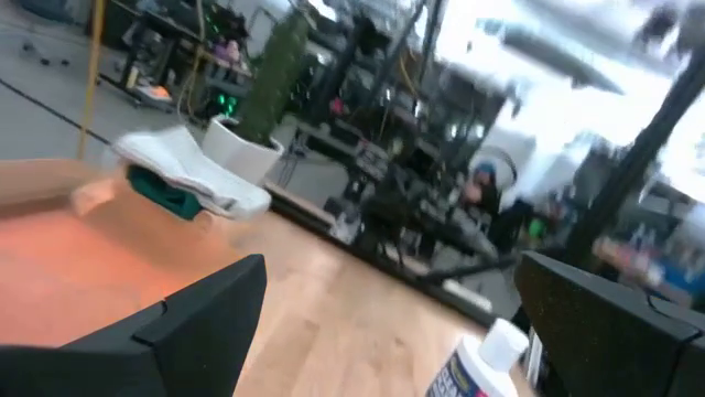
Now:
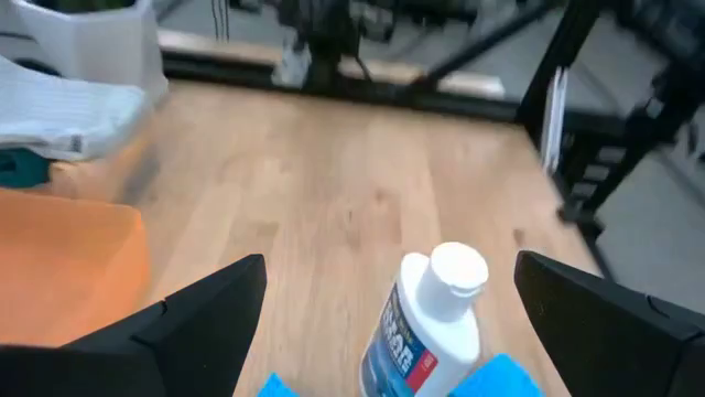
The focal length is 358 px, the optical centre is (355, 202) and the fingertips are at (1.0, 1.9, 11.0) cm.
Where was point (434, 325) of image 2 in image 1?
[489, 372]
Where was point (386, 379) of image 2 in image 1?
out of view
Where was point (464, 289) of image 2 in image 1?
[517, 344]
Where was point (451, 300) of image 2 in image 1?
[507, 352]
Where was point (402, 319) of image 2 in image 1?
[461, 372]
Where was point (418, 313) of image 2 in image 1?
[477, 363]
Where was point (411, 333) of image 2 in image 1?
[468, 380]
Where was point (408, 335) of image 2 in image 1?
[464, 383]
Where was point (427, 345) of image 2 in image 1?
[483, 387]
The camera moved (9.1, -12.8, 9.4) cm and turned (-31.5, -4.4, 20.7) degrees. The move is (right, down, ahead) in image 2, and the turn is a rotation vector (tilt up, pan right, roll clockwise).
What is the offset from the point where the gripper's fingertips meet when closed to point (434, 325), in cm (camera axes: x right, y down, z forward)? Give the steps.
Match in image 1: (489, 372)
Lens distortion: small
Without the rotation = (489, 372) rotated by (31.5, 4.4, -20.7) degrees = (528, 109)
Parallax in y = 109 − 325 = -216 px
Pixels from centre = 109 − 202 = -93 px
Depth = (focal length × move down − pixels from centre × move ahead) / parallax = (358 × (-12.8) − (-93) × 9.4) / (-216) = (-4582.4 − (-874.2)) / (-216) = -3708.2 / (-216) = 17.2 cm
Right of the camera = (x − centre x) × depth / focal length = (434 − 355) × 17.2 / 358 = 3.8 cm
Down from the camera = (y − centre y) × depth / focal length = (325 − 202) × 17.2 / 358 = 5.9 cm
Offset = (right, down, depth) − fingertips = (3.8, 5.9, 17.2) − (1.0, 1.9, 11.0) = (2.8, 4.0, 6.2) cm
Would closing now pinch that exact spot? no
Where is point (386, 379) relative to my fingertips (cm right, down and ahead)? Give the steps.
Match in image 1: out of view, so can't triangulate
Depth by eye ≈ 21.4 cm
Right of the camera = (x − centre x) × depth / focal length = (386 − 355) × 21.4 / 358 = 1.9 cm
Down from the camera = (y − centre y) × depth / focal length = (379 − 202) × 21.4 / 358 = 10.6 cm
Offset = (right, down, depth) − fingertips = (1.9, 10.6, 21.4) − (1.0, 1.9, 11.0) = (0.9, 8.7, 10.4) cm
Would closing now pinch that exact spot? no
